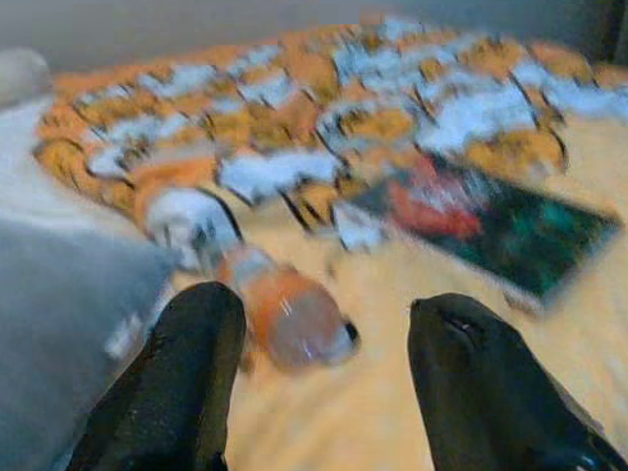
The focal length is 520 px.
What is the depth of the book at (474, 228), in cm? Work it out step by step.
True size ≈ 20.0 cm
Edges: (367, 191), (581, 266)
Apparent size = √((581 − 367)² + (266 − 191)²) = 227 px
Distance from the camera = focal length × true size ÷ apparent size = 520 × 20.0 ÷ 227 = 45.8 cm
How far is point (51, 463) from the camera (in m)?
0.34
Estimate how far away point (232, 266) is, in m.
0.39
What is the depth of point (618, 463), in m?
0.06
